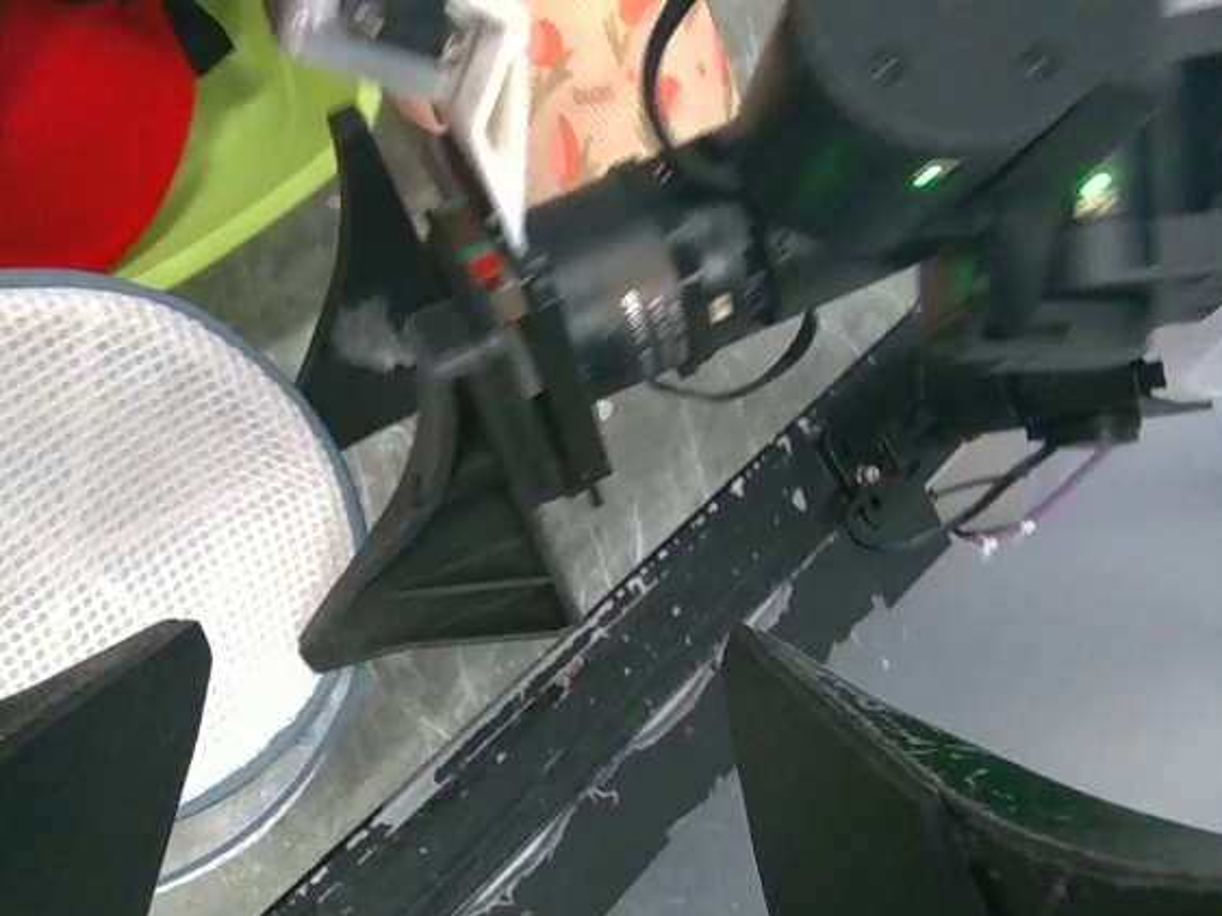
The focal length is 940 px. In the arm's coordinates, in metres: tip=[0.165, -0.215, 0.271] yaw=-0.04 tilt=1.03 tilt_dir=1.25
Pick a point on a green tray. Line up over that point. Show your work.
Green tray: at (257, 161)
Where the gripper would land: (219, 613)
Gap right in the picture ≈ 0.006 m
Gap up in the picture ≈ 0.190 m
Picture right, in the arm's axes = (cos(yaw), sin(yaw)) = (cos(-0.04), sin(-0.04)) = (0.999, -0.040)
Picture up, in the arm's axes = (-sin(yaw), cos(yaw)) = (0.040, 0.999)
Move = gap right × picture right + gap up × picture up = 0.006 × (0.999, -0.040) + 0.190 × (0.040, 0.999) = (0.014, 0.190) m
Goal = tip + move = (0.165, -0.215) + (0.014, 0.190) = (0.179, -0.025) m
Distance to move = √(0.014² + 0.190²) = 0.191 m
Lined up before moving (within 0.02 m)? 0.191 ≥ 0.02, so no
